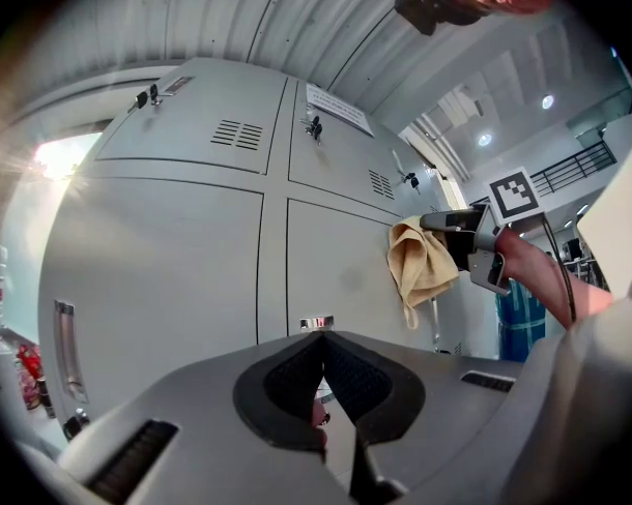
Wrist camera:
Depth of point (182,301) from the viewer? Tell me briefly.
Around 4.5 inches.

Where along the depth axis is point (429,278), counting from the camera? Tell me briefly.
That's 8.5 inches.

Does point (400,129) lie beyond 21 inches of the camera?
yes

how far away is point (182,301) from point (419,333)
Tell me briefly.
Around 14.2 inches.

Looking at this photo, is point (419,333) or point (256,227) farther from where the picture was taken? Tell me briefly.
Point (419,333) is more distant.

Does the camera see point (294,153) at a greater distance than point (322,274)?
yes

